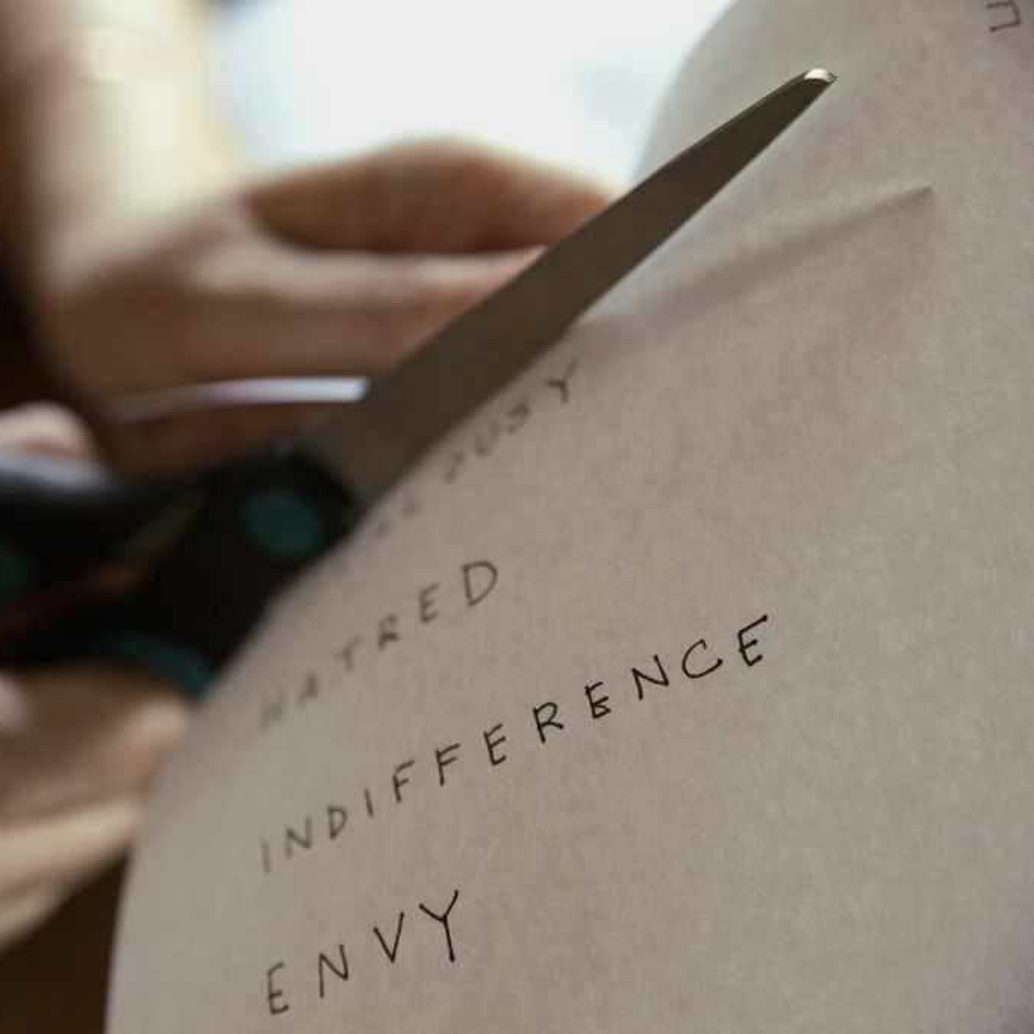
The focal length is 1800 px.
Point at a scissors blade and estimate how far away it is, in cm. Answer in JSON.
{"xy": [535, 306], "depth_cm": 24.2}
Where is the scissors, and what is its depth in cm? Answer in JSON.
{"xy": [268, 479], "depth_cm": 28.3}
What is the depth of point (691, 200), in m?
0.229
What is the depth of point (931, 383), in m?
0.201
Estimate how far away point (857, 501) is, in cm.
20.1
